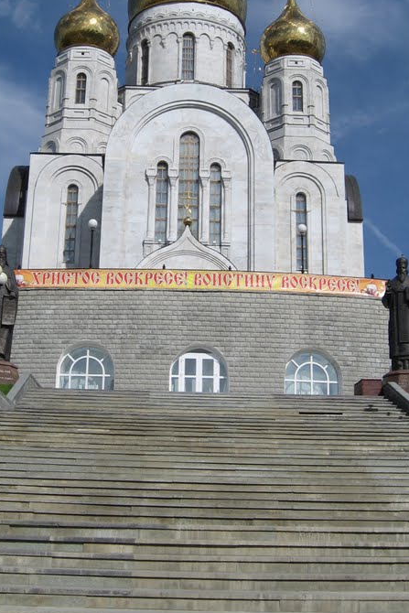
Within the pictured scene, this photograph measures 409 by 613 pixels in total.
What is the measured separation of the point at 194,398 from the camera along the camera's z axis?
17.4 m

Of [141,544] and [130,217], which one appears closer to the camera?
[141,544]

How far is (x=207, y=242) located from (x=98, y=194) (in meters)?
4.57

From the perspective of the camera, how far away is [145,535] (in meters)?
9.97

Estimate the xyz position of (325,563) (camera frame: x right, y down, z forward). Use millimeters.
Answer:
(1209, 2565, 9578)

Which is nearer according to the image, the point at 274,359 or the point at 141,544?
the point at 141,544

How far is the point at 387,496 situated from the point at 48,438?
15.7ft

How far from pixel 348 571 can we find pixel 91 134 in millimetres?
26553

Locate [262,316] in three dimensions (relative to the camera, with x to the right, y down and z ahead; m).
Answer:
(1.46, 0.24, 23.86)

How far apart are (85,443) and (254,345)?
11.0m

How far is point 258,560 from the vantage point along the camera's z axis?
956 cm

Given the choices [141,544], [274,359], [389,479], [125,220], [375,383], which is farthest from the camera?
[125,220]

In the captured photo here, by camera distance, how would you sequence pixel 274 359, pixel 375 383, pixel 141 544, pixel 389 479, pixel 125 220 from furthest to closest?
pixel 125 220 → pixel 274 359 → pixel 375 383 → pixel 389 479 → pixel 141 544

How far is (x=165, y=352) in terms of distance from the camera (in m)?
23.5

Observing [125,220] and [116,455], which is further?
[125,220]

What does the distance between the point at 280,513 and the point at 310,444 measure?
2.96 metres

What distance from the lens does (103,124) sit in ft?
113

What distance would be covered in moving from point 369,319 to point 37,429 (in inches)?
506

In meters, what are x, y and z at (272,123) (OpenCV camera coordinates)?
(2.53, -6.83, 34.52)

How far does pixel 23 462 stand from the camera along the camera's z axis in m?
11.9

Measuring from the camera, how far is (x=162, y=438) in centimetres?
1346

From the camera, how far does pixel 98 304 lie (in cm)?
2397

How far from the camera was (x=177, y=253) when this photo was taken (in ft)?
95.6
